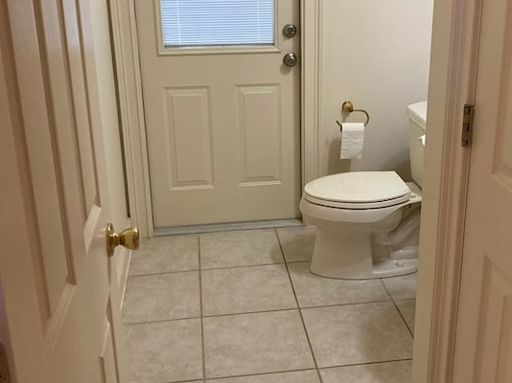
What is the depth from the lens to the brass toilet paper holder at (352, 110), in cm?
327.7
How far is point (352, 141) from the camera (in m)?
3.191
